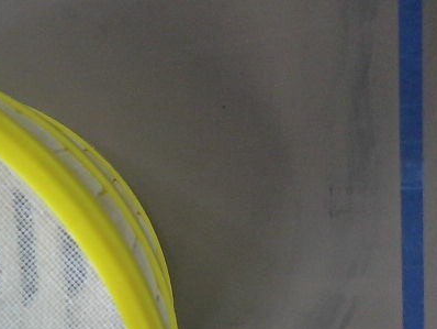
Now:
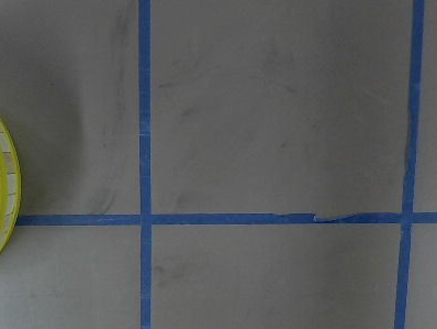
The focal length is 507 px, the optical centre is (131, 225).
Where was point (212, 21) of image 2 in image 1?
out of view
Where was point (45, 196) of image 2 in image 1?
[218, 318]
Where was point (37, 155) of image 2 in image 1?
[200, 243]
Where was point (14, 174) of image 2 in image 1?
[170, 292]
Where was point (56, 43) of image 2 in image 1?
[229, 20]
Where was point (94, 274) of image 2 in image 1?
out of view
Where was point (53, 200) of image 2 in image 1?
[233, 324]
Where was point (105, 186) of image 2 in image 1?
[335, 290]
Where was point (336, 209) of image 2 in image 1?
out of view
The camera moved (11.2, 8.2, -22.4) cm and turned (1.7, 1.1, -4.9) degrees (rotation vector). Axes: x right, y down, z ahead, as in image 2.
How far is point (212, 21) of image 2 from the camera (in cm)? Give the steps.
In image 1: out of view, so can't triangulate
Depth ≈ 44.2 cm
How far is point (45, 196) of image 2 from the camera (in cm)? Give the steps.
In image 1: (218, 318)
Lens distortion: small
With the camera's turn undone = (218, 318) rotated by (-1.7, -1.1, 4.9) degrees = (200, 340)
Parallax in x = 200 - 45 = 155 px
Pixels from centre = 200 - 131 = 69 px
Depth = (focal length * move right - pixels from centre * move ahead) / parallax = (507 * 11.2 - 69 * (-22.4)) / 155 = (5678.4 - (-1545.6)) / 155 = 7224 / 155 = 46.6 cm
